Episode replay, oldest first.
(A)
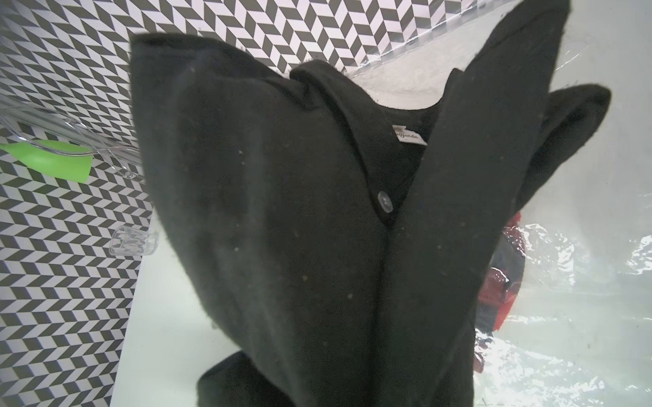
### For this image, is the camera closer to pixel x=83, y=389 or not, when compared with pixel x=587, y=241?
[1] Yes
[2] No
2

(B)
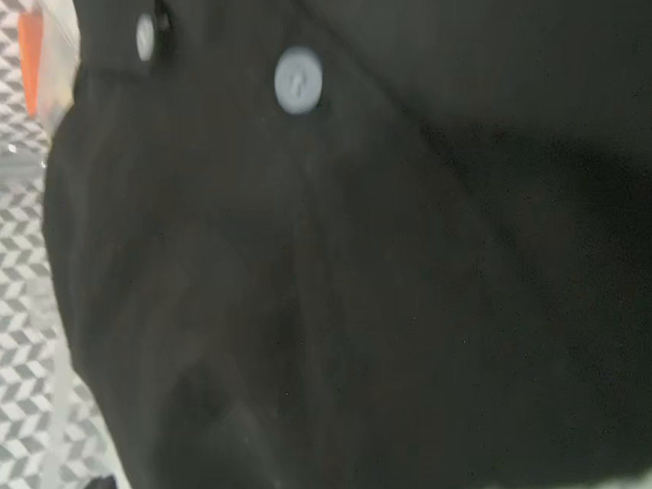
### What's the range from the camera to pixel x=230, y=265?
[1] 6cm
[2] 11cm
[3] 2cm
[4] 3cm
2

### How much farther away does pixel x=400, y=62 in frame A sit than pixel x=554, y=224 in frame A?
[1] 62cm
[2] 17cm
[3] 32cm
2

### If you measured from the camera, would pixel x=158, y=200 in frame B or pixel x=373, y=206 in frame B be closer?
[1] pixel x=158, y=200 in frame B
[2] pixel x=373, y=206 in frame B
2

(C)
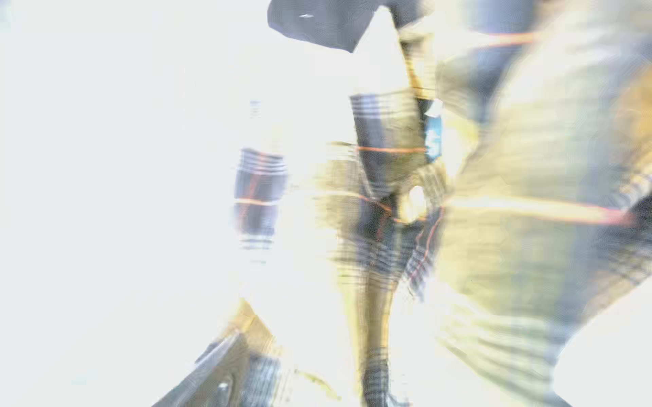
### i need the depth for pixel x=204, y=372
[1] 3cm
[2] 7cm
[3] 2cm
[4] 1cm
2

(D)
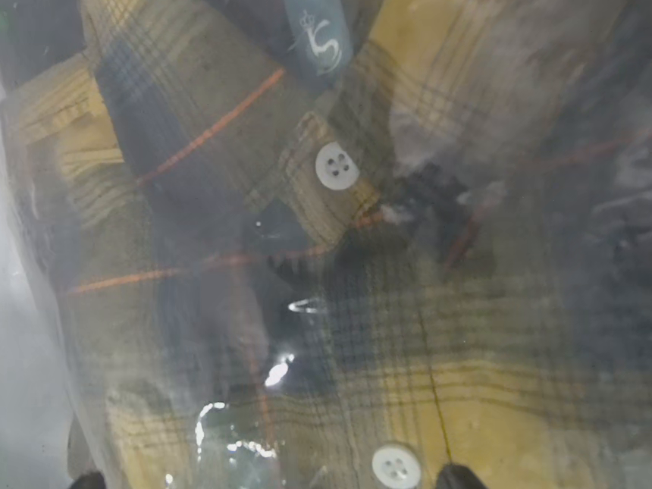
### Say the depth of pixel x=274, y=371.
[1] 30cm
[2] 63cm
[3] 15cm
3

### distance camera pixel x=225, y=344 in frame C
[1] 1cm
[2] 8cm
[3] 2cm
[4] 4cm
2

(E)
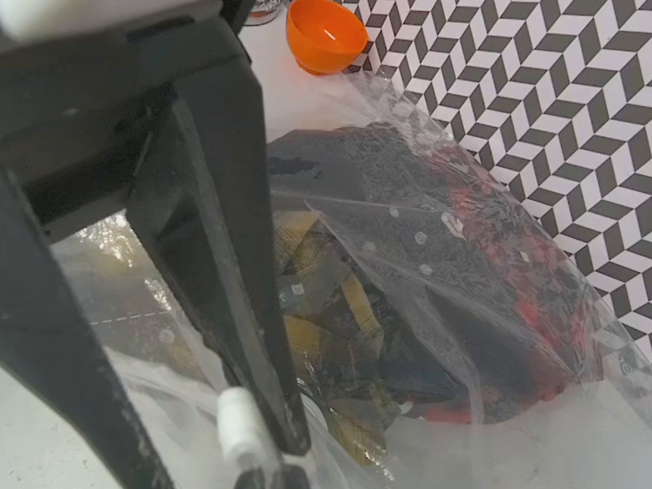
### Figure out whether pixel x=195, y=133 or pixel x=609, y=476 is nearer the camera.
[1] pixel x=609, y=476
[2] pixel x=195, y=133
2

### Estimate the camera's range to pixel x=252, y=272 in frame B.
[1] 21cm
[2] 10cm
2

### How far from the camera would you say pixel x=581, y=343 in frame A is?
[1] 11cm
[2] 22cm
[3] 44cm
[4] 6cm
2

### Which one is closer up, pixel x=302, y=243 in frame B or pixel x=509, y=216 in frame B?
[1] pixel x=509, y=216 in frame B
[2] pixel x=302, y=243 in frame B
1

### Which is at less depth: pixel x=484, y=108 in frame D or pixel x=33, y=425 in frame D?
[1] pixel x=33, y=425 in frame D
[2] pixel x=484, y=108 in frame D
2

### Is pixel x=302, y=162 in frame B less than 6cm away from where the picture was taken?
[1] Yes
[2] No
2

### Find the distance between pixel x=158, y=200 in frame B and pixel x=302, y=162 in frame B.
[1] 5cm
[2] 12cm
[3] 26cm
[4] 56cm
1

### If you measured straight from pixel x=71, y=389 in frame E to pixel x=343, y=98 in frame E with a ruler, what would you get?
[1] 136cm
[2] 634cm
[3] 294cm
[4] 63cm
4

